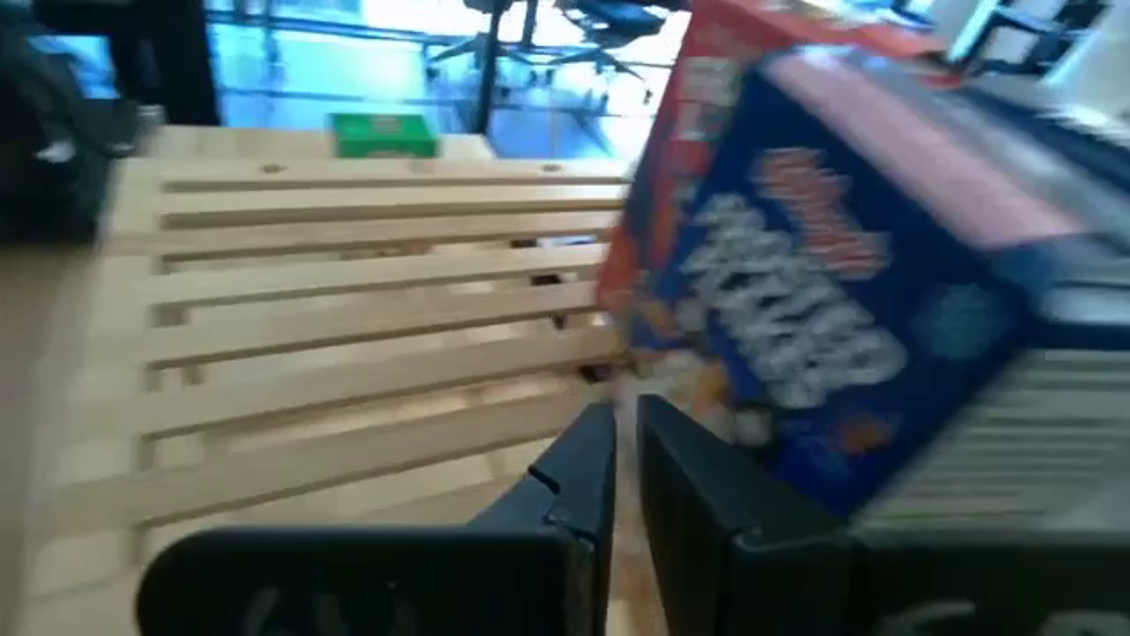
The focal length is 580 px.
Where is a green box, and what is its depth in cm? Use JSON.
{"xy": [371, 135], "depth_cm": 41.4}
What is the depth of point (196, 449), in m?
0.16
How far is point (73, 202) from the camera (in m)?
0.42
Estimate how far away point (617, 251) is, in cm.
21.8
